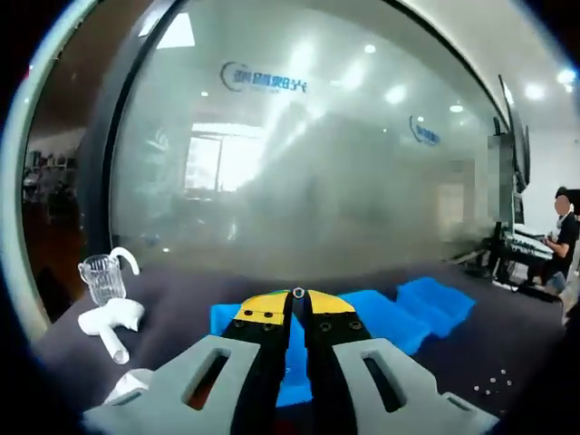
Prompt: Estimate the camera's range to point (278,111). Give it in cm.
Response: 44.3 cm

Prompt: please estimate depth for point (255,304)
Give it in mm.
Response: 86 mm

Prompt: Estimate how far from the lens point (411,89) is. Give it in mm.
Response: 564 mm

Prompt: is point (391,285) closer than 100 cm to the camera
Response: yes

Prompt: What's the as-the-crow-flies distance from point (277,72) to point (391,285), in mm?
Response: 665 mm

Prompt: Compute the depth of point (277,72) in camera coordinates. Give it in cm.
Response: 42.8 cm

